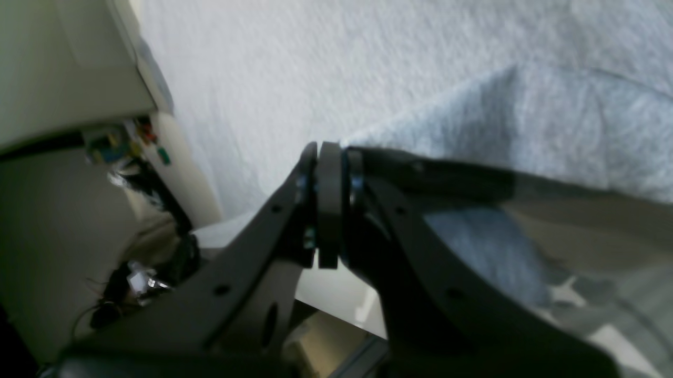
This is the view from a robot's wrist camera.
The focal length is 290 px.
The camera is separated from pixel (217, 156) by 46.3 cm.
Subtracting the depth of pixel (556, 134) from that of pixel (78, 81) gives 47.6 cm.
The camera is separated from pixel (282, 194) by 8.9 cm.
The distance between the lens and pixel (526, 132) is 11.8 cm.
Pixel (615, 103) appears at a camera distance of 10.6 cm.
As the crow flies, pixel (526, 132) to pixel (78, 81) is 79.8 cm.
